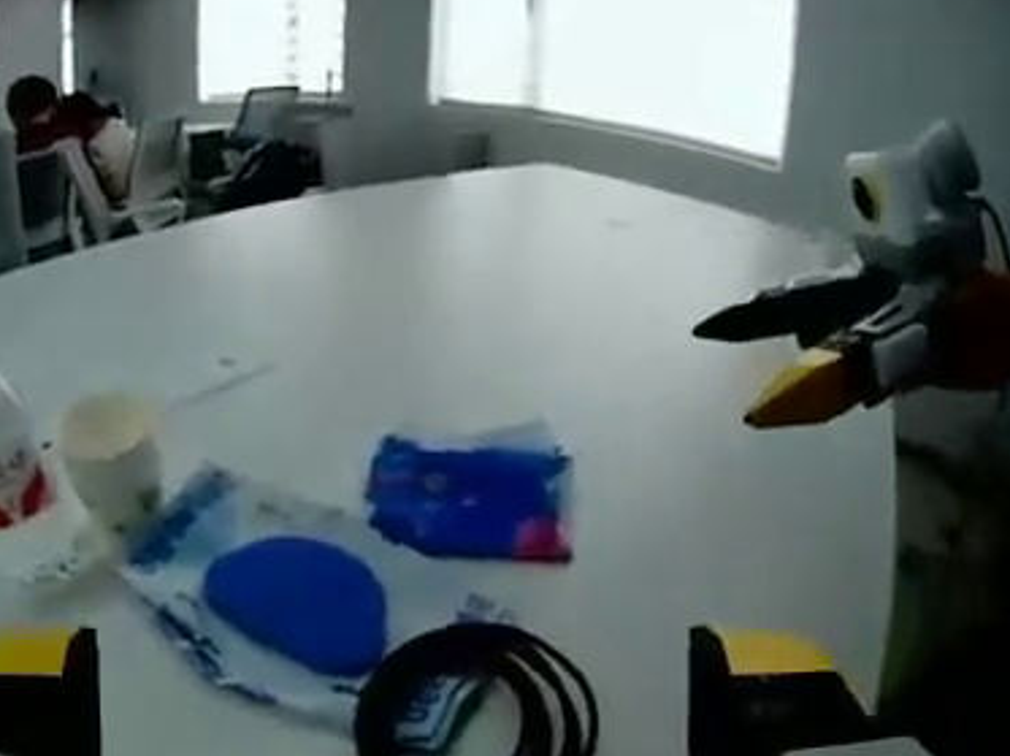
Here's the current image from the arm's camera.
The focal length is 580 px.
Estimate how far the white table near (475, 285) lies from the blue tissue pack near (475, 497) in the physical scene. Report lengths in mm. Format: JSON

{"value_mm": 410}

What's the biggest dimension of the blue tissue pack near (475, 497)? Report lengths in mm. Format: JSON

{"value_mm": 139}

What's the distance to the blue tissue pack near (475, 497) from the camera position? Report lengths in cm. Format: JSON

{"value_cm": 36.9}

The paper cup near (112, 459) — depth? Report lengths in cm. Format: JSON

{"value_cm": 29.2}

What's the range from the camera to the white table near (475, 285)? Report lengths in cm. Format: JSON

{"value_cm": 73.1}

